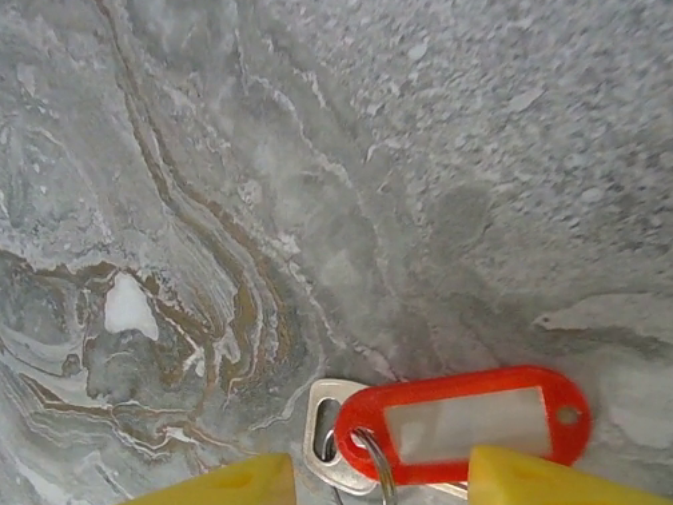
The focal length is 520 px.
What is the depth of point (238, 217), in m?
0.123
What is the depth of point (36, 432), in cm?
17.0
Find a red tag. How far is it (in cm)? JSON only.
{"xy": [425, 424], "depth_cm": 10.1}
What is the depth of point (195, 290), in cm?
13.1
